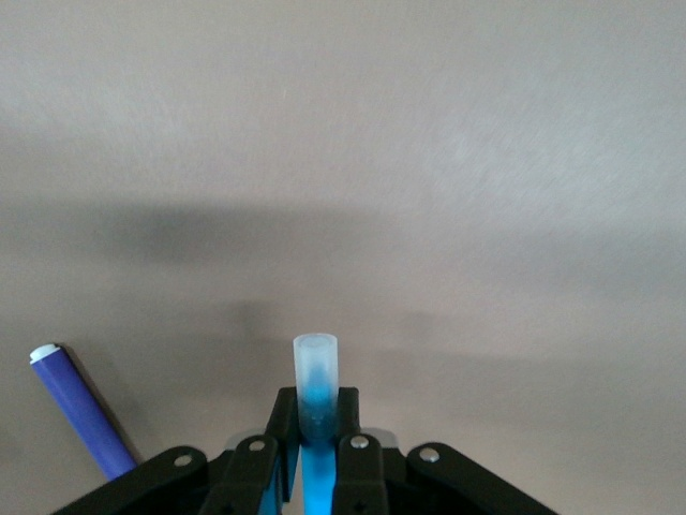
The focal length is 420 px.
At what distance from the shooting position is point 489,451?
0.768 feet

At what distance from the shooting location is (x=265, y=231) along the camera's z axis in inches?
8.75

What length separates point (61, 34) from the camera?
21.2 cm

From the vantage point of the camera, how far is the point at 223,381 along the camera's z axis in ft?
0.776

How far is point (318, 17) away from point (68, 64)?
13.3 centimetres

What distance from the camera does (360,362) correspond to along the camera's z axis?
230mm

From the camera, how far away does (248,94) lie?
21.2 centimetres

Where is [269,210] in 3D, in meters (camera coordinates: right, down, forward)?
(-0.040, -0.026, 0.220)

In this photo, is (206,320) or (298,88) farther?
(206,320)

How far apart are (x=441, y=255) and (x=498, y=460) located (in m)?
0.123

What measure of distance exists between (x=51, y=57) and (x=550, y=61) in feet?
0.832

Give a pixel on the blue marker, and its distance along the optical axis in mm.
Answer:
(316, 376), 144 mm

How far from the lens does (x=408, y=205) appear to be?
0.708ft

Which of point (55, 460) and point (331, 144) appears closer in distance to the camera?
point (331, 144)

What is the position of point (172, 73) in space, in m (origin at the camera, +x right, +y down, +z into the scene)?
(-0.089, -0.096, 0.212)

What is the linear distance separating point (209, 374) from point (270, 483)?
0.481ft

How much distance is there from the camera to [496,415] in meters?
0.230
